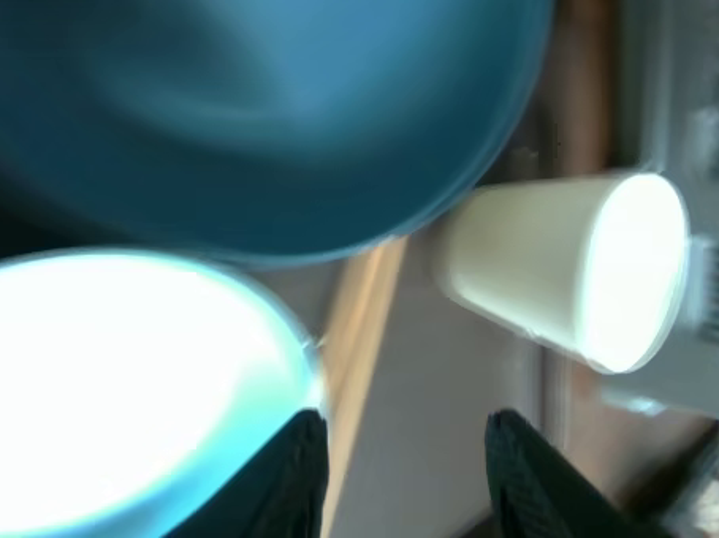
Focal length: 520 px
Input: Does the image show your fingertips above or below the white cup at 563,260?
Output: below
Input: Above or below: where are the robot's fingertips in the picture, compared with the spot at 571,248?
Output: below
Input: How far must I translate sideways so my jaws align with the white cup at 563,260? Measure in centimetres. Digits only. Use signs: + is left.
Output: -5.8
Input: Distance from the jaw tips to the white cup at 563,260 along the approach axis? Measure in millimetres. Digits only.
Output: 94
